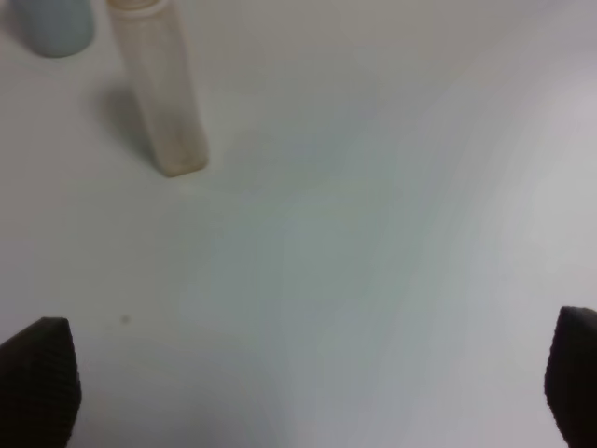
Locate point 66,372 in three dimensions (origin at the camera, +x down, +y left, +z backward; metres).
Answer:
(0.029, 0.046, -0.115)

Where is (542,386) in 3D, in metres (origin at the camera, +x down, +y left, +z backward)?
(0.097, -0.149, -0.345)

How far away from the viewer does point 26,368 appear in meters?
0.098

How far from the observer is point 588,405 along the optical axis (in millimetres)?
108

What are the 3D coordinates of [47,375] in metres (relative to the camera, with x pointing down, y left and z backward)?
(0.027, 0.046, -0.105)

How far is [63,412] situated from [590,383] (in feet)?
0.334

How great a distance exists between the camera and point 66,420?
11.4cm

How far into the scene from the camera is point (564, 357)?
11.5 centimetres

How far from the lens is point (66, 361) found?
0.377ft

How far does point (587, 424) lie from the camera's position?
0.108 metres

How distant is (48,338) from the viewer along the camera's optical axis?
106mm

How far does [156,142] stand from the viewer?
1.450ft

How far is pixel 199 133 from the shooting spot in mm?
454
